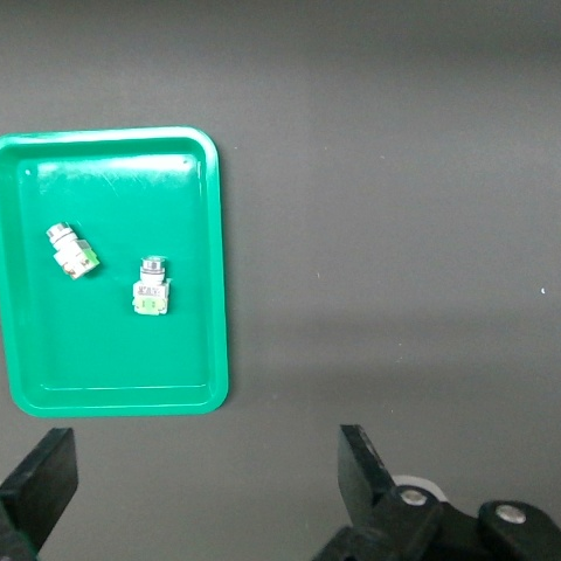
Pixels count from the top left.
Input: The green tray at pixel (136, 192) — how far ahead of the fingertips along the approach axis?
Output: Close to 0.378 meters.
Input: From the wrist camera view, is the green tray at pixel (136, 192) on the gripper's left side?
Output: yes
